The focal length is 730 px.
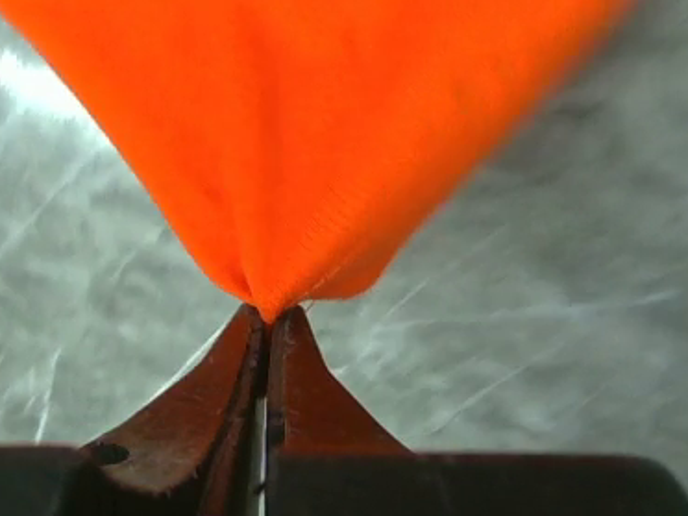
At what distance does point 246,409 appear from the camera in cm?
9.3

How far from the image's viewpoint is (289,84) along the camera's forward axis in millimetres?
206

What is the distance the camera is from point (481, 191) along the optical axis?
0.742ft

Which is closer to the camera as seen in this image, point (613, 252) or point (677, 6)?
point (677, 6)

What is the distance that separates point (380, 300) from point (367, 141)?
0.202 feet

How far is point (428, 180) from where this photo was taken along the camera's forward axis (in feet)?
0.690

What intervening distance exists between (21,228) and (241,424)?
0.200m

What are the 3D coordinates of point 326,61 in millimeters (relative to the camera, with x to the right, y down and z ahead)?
(-5, -56, 205)

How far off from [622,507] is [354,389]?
223 millimetres

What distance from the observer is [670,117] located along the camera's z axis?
0.211 metres

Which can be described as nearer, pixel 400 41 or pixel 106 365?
pixel 400 41

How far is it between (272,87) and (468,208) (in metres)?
0.071

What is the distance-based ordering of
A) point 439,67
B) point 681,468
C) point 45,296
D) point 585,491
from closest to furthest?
1. point 585,491
2. point 439,67
3. point 681,468
4. point 45,296

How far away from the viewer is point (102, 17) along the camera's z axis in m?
0.212

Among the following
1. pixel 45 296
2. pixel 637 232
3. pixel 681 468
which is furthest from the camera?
pixel 45 296

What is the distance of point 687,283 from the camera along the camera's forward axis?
0.225m

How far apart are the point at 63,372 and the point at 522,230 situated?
17.5 centimetres

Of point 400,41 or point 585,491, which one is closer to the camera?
point 585,491

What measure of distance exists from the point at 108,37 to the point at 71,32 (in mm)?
13

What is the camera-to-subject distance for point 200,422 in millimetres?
85

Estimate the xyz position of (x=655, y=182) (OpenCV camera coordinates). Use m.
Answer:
(0.091, -0.022, 0.217)

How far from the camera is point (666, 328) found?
0.230 meters

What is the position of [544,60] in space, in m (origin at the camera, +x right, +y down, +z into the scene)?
(0.055, -0.054, 0.201)
